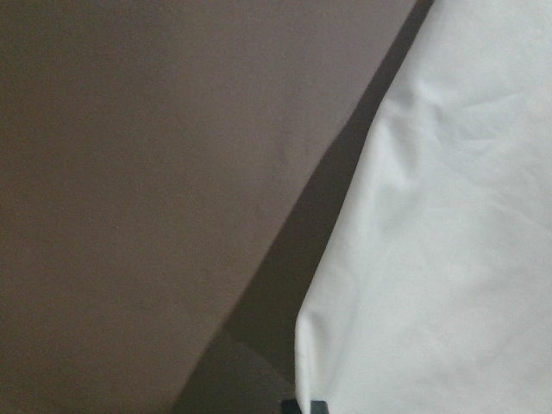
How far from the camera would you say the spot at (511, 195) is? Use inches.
8.2

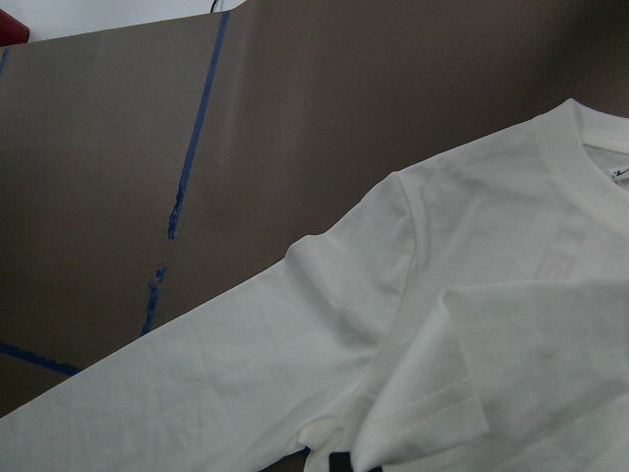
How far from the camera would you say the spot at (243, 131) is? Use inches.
17.2

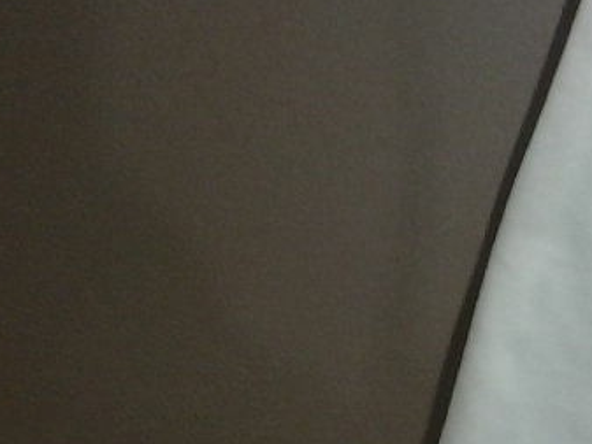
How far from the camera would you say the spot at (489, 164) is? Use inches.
6.2

